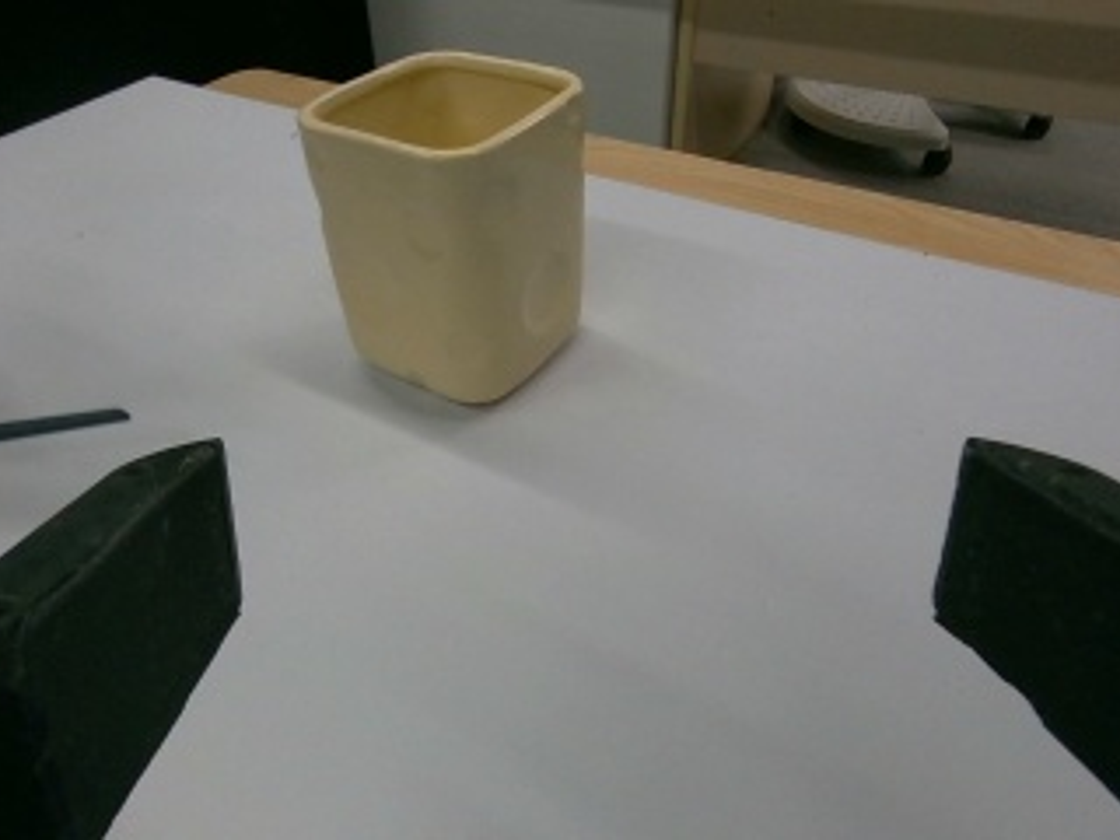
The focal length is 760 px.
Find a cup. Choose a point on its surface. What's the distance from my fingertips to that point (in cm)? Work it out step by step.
Where the fingertips would meet: at (576, 464), depth: about 11.2 cm
Cup: at (463, 113), depth: about 30.7 cm
Forward = object depth - fingertip depth = 30.7 - 11.2 = 19.5 cm
Right of the fingertips: about -3.0 cm
Down from the fingertips: about -13.0 cm
Total distance = sqrt(forward^2 + right^2 + down^2) = sqrt(19.5^2 + (-3.0)^2 + (-13.0)^2) = 23.6 cm
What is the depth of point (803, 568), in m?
0.241
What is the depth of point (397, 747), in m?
0.206
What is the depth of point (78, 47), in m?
1.135
